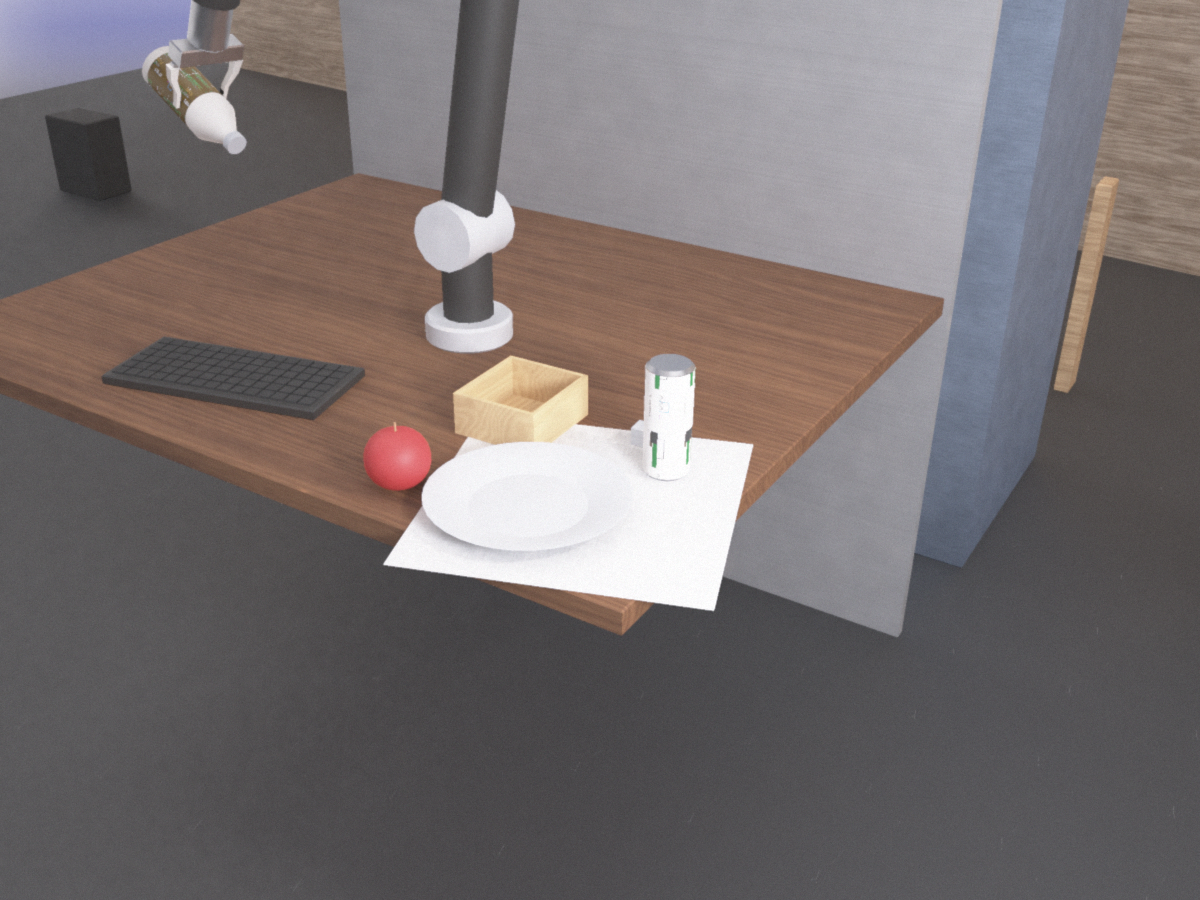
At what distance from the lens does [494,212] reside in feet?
5.301

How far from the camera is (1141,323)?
133.36 inches

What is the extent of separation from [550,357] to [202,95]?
0.641m

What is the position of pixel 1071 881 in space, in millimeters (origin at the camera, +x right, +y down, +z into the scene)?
(641, 586, 1683)

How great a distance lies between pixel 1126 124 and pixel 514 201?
2315mm

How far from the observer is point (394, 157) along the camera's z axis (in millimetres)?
2318

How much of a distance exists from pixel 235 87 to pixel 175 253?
4.096 m

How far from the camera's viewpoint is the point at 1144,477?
264.8 centimetres

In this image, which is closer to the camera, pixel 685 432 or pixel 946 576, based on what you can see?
pixel 685 432

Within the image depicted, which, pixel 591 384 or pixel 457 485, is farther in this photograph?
pixel 591 384

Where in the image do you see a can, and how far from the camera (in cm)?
(668, 416), 132.5 cm

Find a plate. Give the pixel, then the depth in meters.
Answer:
(527, 496), 1.329 meters

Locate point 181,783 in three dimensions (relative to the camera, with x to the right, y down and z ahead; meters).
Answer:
(-0.617, 0.492, 1.826)

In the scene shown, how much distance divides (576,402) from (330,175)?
10.917 feet

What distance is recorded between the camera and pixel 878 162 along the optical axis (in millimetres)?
1821

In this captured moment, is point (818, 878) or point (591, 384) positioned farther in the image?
point (818, 878)

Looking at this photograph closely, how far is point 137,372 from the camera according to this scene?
5.113 feet

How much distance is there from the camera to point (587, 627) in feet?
7.108

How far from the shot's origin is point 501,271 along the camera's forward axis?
1930 mm
